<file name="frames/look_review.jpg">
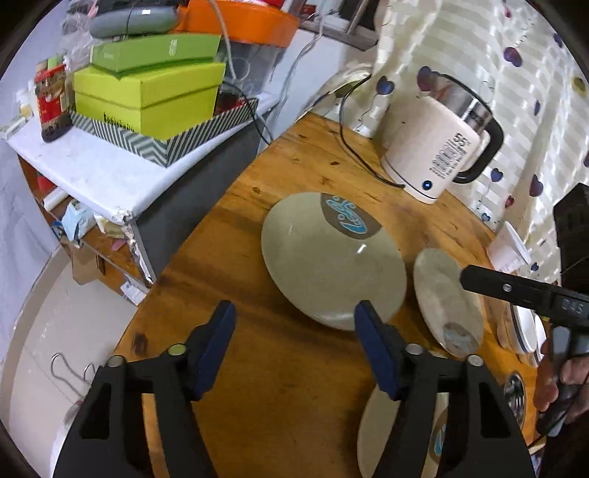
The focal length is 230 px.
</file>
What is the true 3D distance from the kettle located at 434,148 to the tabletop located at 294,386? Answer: 0.393 m.
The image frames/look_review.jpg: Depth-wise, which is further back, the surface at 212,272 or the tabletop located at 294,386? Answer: The surface at 212,272.
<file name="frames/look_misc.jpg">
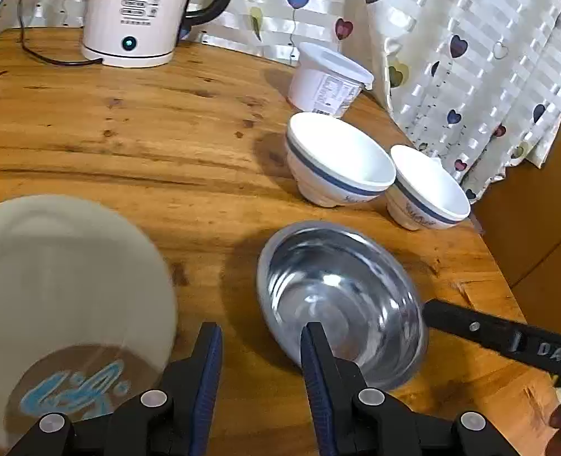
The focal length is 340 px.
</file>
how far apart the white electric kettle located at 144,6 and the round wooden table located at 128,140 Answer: 0.209 m.
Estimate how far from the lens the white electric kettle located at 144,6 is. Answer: 0.343 m.
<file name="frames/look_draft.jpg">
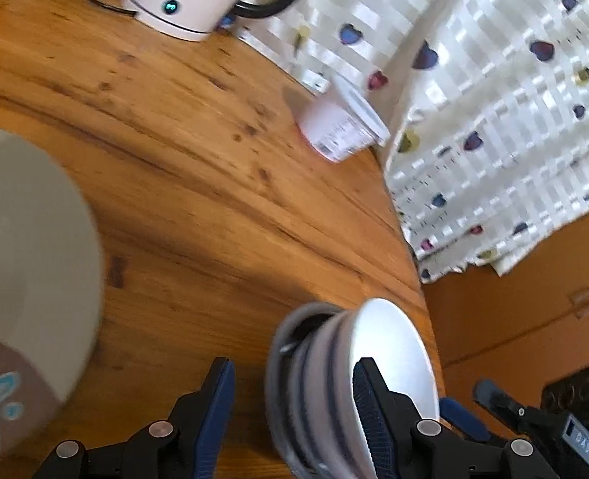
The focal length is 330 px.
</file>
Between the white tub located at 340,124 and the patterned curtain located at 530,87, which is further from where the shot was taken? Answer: The patterned curtain.
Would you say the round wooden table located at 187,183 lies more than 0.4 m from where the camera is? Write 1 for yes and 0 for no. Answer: 0
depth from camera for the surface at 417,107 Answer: 0.566 m.
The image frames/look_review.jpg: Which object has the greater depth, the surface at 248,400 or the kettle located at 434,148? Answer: The kettle located at 434,148.
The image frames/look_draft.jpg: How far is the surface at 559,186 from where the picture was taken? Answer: 0.730 m.
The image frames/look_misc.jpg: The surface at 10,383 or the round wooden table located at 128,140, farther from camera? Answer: The round wooden table located at 128,140.
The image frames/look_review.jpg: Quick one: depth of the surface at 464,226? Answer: 0.413 m.
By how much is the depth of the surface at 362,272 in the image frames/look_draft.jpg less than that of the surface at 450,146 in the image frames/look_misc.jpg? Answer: 0.598 m.
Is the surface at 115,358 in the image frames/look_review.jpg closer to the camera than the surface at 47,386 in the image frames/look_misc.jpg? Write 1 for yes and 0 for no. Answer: 1
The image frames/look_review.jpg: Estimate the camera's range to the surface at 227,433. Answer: 0.106 m.
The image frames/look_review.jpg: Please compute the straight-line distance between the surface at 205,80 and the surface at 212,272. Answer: 0.258 m.
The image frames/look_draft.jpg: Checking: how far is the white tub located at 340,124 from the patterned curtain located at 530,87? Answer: 0.511 m.
